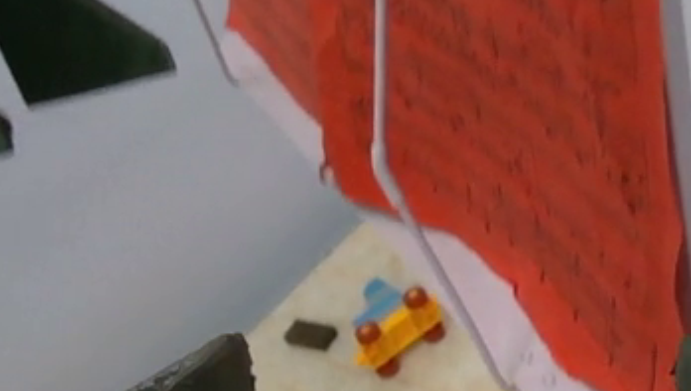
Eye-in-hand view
<question>Please compare the spot at 322,70 and the spot at 324,276 and say which is nearer to the camera.
[1] the spot at 324,276
[2] the spot at 322,70</question>
<answer>[2]</answer>
<question>What's the z-distance of the spot at 302,257 from the camera?
[1] 119.6 centimeters
[2] 234.7 centimeters</question>
<answer>[1]</answer>
<question>Need depth of the spot at 554,163 from the camera.
[1] 22.4 centimeters
[2] 57.1 centimeters
[3] 35.8 centimeters</question>
<answer>[1]</answer>
<question>So how far away from us is the spot at 163,207 in this picture?
[1] 206.1 centimeters
[2] 52.0 centimeters
[3] 26.1 centimeters
[4] 103.5 centimeters</question>
<answer>[4]</answer>
<question>How far off is the spot at 302,257 from the spot at 163,207?
[1] 6.6 centimeters
[2] 23.0 centimeters
[3] 12.4 centimeters</question>
<answer>[2]</answer>
<question>Identify whichever of the spot at 199,233 and the spot at 686,384 lies farther from the camera.
[1] the spot at 199,233
[2] the spot at 686,384</question>
<answer>[1]</answer>
<question>Can you estimate how far the spot at 554,163 is from the spot at 686,384?
[1] 10.0 centimeters
[2] 16.9 centimeters</question>
<answer>[1]</answer>
